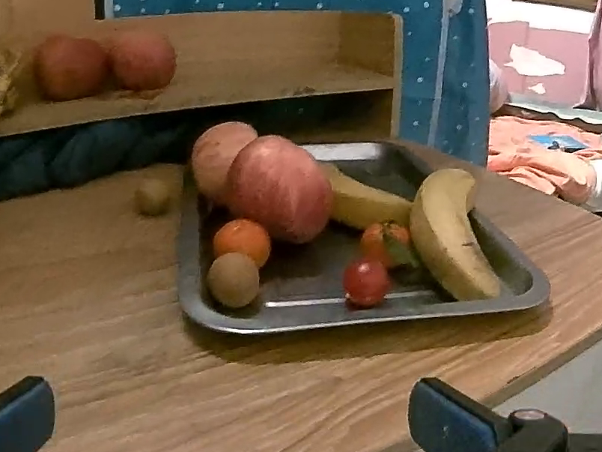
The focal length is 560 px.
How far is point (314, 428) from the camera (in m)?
0.21
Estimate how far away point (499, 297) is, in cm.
25.9
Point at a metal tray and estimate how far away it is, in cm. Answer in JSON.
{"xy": [302, 294], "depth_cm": 30.3}
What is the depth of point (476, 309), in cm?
25.2
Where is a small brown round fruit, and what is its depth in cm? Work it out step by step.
Position in the image: (231, 273)
Endpoints: (207, 280), (259, 280)
Span in the image = 259 − 207 = 52 px
Physical span ≈ 2.7 cm
Depth = focal length × physical span / span in the image = 560 × 2.7 / 52 = 29.1 cm
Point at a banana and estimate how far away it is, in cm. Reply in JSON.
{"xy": [439, 223], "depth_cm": 29.3}
